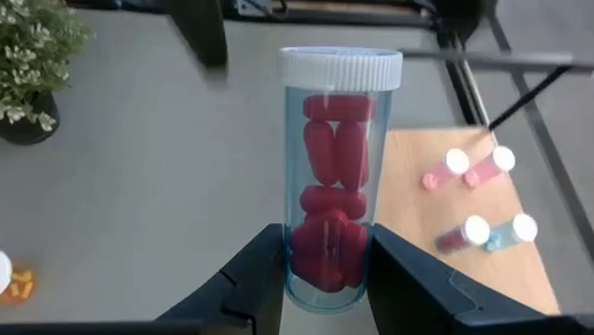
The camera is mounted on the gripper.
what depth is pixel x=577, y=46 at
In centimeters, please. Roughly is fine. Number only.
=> 194
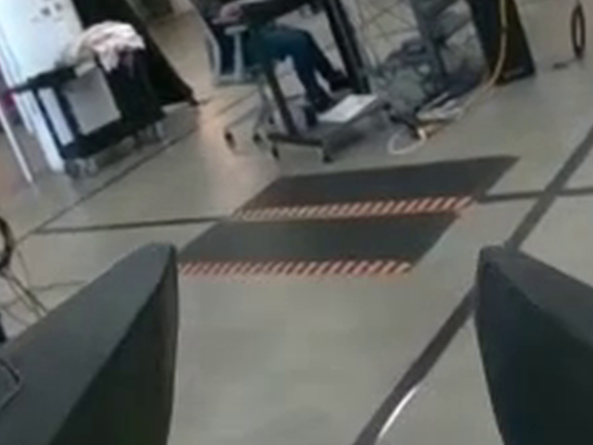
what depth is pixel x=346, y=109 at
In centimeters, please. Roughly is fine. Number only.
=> 467
